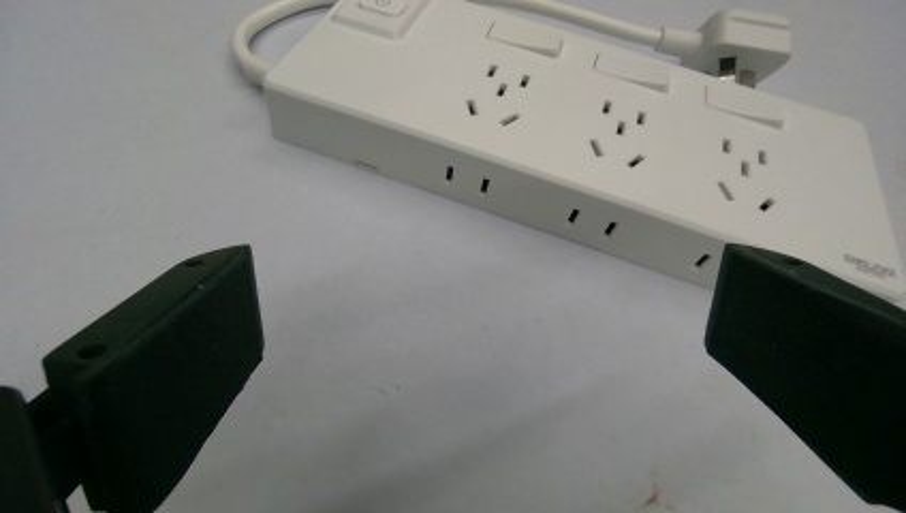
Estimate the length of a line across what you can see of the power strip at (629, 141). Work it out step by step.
Actual size ≈ 21.8 cm
Endpoints: (271, 113), (871, 160)
Size in the image = sqrt((871 - 271)^2 + (160 - 113)^2) = 602 px
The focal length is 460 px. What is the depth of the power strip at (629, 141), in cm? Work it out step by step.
Depth = focal length * actual size / size in the image = 460 * 21.8 / 602 = 16.7 cm
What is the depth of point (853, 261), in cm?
14.0
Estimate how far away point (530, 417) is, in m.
0.127
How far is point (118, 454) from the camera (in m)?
0.057
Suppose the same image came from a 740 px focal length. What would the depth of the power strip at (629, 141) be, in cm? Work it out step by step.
Depth = focal length * actual size / size in the image = 740 * 21.8 / 602 = 26.8 cm
